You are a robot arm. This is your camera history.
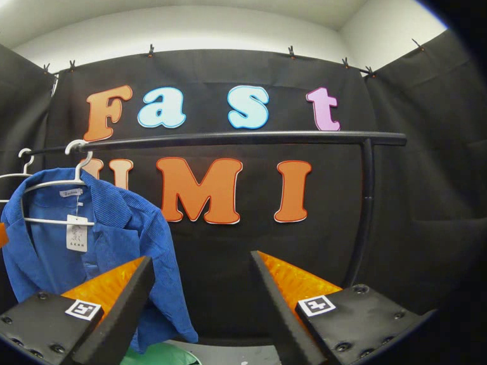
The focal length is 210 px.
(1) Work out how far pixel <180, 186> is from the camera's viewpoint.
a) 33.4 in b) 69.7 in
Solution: a) 33.4 in
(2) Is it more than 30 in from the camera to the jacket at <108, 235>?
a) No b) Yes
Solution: a) No
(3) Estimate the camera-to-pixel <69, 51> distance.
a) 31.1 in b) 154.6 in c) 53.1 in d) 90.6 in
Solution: a) 31.1 in
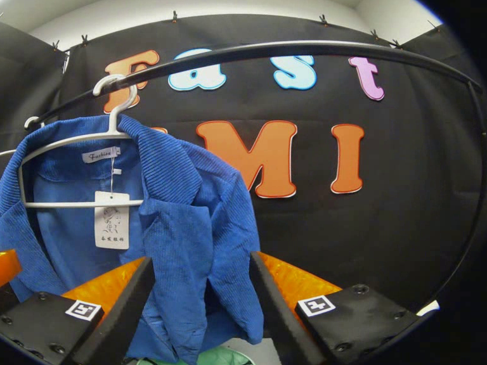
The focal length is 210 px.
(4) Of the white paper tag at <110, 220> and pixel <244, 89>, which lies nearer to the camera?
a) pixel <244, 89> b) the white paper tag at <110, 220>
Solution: b) the white paper tag at <110, 220>
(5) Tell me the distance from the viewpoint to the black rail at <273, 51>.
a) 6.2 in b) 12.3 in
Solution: a) 6.2 in
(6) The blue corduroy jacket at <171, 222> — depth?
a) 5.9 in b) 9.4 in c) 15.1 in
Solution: b) 9.4 in
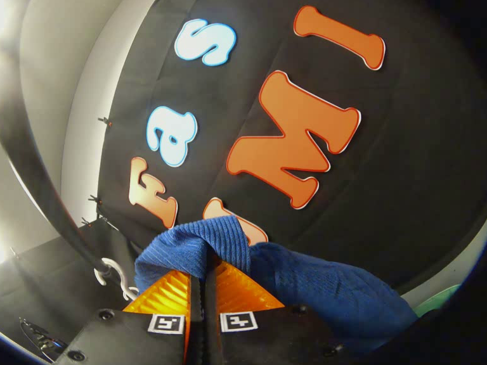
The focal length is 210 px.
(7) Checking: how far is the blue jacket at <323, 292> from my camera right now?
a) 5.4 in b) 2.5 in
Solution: a) 5.4 in
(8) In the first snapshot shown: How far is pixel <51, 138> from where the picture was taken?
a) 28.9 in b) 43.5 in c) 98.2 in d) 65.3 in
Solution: a) 28.9 in
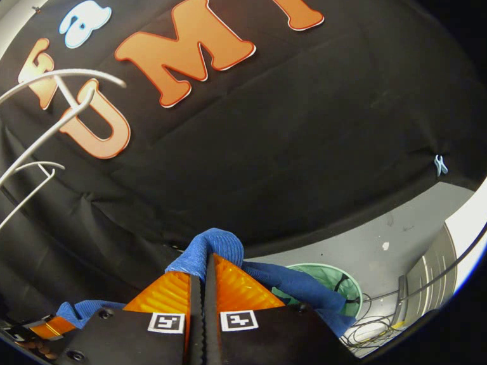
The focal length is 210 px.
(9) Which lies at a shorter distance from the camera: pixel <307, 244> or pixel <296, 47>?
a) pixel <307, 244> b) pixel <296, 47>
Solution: b) pixel <296, 47>
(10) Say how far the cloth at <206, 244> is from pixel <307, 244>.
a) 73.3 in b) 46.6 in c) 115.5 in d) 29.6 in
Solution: b) 46.6 in
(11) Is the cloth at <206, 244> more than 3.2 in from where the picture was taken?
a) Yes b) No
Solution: a) Yes
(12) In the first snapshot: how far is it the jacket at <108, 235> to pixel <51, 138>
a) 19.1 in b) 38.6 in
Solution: b) 38.6 in
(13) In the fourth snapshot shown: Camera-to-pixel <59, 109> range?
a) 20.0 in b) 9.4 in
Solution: a) 20.0 in
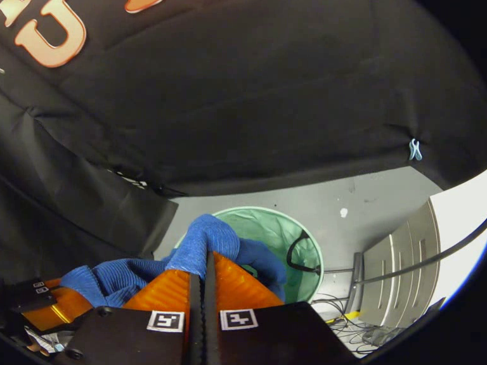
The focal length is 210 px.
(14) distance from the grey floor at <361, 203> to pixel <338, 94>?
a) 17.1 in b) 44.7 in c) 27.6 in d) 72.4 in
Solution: c) 27.6 in
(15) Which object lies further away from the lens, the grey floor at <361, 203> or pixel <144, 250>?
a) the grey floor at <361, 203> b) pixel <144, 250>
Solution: b) pixel <144, 250>
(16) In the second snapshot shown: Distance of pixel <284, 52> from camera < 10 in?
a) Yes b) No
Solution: a) Yes
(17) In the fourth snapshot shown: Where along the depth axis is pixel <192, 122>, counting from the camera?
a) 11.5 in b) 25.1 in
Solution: b) 25.1 in
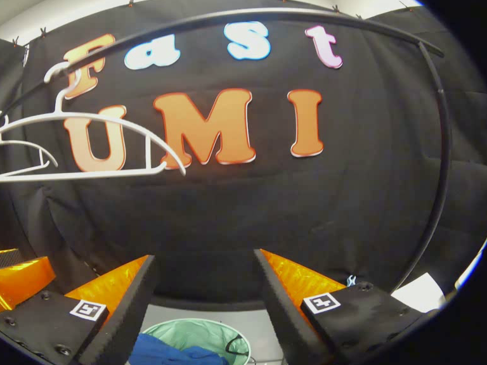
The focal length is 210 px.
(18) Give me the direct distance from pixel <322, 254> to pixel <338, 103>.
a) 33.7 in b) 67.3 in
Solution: a) 33.7 in
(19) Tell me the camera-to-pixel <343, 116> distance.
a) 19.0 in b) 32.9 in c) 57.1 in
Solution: b) 32.9 in
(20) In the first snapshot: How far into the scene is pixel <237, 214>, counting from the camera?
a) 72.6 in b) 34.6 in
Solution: b) 34.6 in
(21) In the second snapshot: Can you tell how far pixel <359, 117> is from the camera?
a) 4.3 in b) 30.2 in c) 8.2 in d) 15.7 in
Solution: b) 30.2 in
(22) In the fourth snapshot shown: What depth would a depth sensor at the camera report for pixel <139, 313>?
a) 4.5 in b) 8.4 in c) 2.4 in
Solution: c) 2.4 in
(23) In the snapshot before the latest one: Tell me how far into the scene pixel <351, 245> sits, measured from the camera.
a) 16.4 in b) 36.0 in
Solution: b) 36.0 in
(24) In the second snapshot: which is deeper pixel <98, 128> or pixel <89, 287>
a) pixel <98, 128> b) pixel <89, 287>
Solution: a) pixel <98, 128>
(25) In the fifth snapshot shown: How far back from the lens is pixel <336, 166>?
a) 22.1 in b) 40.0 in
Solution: b) 40.0 in
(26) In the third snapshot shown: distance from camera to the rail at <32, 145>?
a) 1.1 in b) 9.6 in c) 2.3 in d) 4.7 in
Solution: c) 2.3 in
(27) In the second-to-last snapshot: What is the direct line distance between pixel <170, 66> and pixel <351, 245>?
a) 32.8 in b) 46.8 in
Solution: b) 46.8 in
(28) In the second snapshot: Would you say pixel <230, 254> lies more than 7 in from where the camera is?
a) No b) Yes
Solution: b) Yes
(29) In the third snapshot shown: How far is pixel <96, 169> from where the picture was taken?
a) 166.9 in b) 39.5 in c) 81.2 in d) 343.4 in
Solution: b) 39.5 in
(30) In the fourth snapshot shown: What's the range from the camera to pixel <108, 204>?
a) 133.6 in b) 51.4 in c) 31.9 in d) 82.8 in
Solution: c) 31.9 in
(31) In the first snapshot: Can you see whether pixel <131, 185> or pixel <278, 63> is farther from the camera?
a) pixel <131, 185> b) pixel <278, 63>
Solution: b) pixel <278, 63>
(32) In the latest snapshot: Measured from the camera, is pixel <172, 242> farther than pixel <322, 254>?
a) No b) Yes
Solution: a) No
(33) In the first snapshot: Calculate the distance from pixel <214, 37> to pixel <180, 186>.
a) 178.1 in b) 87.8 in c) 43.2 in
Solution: c) 43.2 in
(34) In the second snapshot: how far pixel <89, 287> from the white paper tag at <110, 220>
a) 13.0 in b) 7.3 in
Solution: b) 7.3 in
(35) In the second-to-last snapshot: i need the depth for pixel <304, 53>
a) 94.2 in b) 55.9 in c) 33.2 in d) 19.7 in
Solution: d) 19.7 in
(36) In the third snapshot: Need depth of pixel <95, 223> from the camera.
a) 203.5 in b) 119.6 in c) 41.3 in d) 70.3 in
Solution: c) 41.3 in
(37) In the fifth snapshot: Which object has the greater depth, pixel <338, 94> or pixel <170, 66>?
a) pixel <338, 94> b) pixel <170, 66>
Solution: a) pixel <338, 94>
